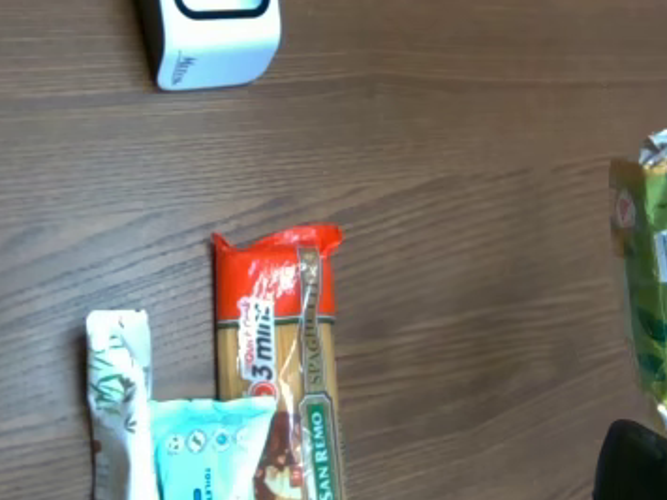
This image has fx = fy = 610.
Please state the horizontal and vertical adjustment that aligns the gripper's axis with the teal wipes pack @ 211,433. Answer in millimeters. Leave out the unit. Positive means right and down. -33, 202
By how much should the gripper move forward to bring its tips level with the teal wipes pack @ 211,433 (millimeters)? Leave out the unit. 214
